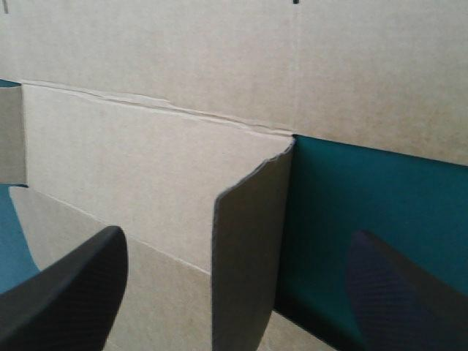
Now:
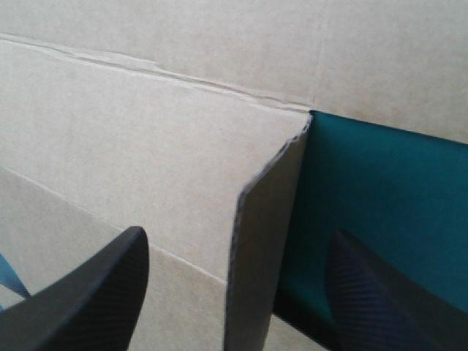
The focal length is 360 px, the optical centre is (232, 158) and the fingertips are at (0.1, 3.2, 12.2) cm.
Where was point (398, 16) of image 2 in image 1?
[351, 58]
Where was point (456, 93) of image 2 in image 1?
[402, 116]
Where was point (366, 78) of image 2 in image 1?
[332, 107]
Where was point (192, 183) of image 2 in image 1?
[202, 200]
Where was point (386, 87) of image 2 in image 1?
[348, 113]
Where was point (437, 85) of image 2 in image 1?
[386, 110]
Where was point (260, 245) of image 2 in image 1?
[246, 243]
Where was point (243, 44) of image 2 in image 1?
[236, 83]
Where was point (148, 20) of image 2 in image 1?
[161, 68]
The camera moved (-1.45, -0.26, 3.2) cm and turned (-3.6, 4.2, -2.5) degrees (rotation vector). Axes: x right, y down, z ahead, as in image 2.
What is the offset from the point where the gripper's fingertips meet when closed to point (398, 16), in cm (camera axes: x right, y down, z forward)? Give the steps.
In image 1: (351, 58)
Lens distortion: small
With the camera's turn undone = (351, 58) rotated by (3.6, -4.2, 2.5) degrees = (329, 40)
Parallax in x = 329 - 398 = -69 px
Pixels from centre = 329 - 232 = 97 px
Depth = (focal length · move right - pixels from centre · move ahead) / parallax = (360 · (-1.45) - 97 · 3.2) / (-69) = (-522 - 310.4) / (-69) = -832.4 / (-69) = 12.1 cm
Right of the camera = (x - centre x) · depth / focal length = (398 - 232) · 12.1 / 360 = 5.6 cm
Down from the camera = (y - centre y) · depth / focal length = (16 - 158) · 12.1 / 360 = -4.8 cm
Offset = (right, down, depth) - fingertips = (5.6, -4.8, 12.1) - (0.1, 3.2, 12.2) = (5.5, -8.0, -0.1) cm
Is that point where the fingertips would close? no
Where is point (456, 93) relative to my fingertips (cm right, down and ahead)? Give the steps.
In image 1: (402, 116)
Lens distortion: small
With the camera's turn undone = (402, 116) rotated by (3.6, -4.2, 2.5) degrees = (374, 101)
Parallax in x = 374 - 456 = -82 px
Pixels from centre = 374 - 232 = 142 px
Depth = (focal length · move right - pixels from centre · move ahead) / parallax = (360 · (-1.45) - 142 · 3.2) / (-82) = (-522 - 454.4) / (-82) = -976.4 / (-82) = 11.9 cm
Right of the camera = (x - centre x) · depth / focal length = (456 - 232) · 11.9 / 360 = 7.4 cm
Down from the camera = (y - centre y) · depth / focal length = (93 - 158) · 11.9 / 360 = -2.1 cm
Offset = (right, down, depth) - fingertips = (7.4, -2.1, 11.9) - (0.1, 3.2, 12.2) = (7.3, -5.3, -0.3) cm
Is that point where the fingertips would close? no
